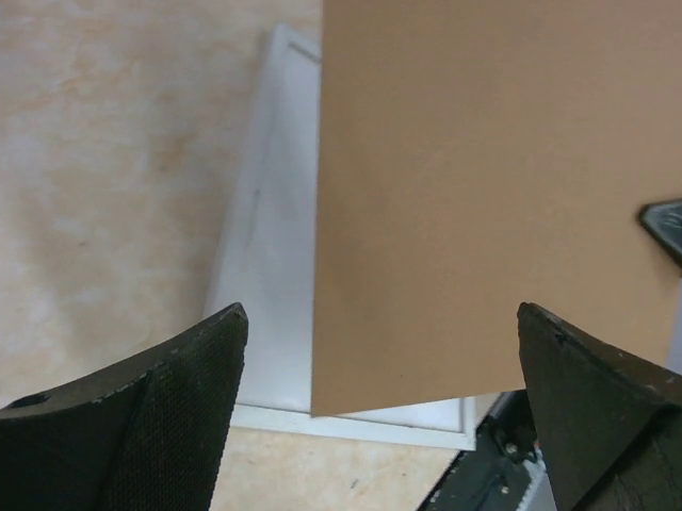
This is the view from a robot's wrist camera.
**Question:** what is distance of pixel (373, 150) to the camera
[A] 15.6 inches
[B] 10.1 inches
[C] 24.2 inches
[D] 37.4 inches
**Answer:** B

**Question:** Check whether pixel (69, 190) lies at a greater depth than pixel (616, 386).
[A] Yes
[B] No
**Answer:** A

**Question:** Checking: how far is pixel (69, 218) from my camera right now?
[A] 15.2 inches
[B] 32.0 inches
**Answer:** A

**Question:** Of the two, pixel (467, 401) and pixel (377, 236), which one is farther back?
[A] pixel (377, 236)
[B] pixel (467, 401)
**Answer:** B

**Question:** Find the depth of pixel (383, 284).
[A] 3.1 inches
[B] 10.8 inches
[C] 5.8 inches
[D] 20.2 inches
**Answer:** B

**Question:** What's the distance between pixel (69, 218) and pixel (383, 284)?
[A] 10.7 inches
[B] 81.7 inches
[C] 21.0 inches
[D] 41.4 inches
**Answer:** A

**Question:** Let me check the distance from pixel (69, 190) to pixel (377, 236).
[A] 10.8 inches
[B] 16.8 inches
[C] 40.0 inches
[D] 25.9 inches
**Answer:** A

